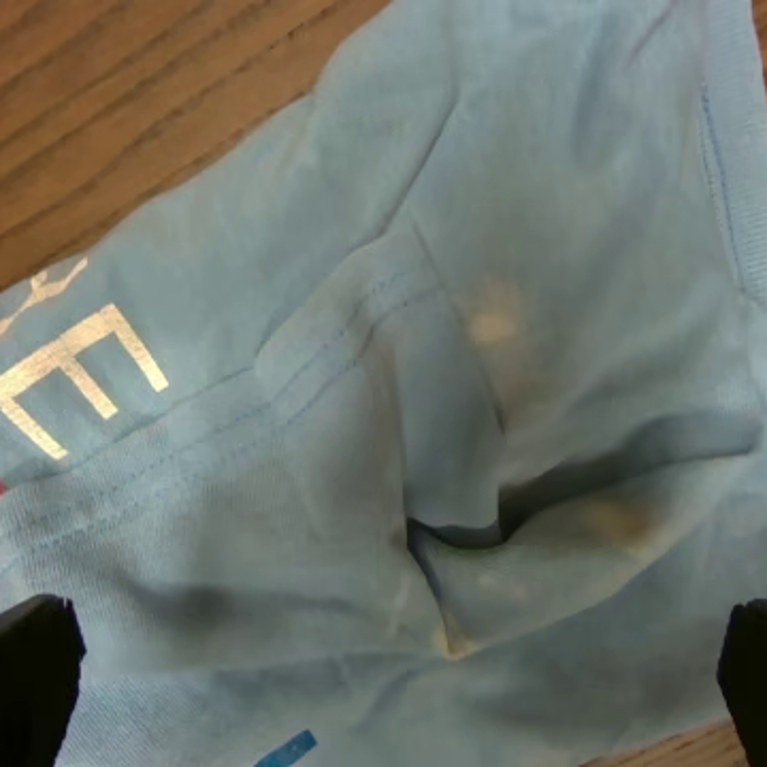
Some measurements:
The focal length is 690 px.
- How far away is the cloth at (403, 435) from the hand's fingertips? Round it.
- around 7 cm
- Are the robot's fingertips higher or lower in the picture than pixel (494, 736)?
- higher
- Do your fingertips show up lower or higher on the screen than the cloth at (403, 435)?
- lower
